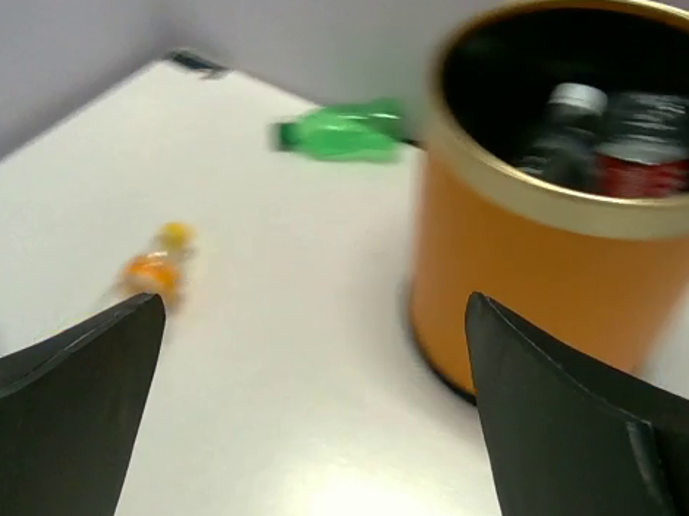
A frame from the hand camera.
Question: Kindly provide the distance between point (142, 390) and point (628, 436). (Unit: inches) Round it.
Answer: 4 in

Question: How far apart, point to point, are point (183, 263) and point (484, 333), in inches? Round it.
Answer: 21 in

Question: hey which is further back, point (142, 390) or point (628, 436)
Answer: point (142, 390)

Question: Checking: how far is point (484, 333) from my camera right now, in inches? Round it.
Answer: 5 in

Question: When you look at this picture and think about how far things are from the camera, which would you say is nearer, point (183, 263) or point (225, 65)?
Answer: point (183, 263)

